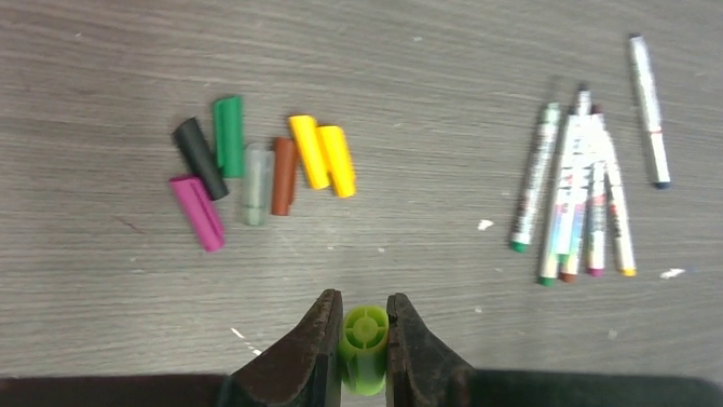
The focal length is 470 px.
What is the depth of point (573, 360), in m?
0.396
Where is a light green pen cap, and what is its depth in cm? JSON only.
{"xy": [364, 353], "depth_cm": 11.8}
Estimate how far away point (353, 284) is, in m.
0.293
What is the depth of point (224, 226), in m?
0.253
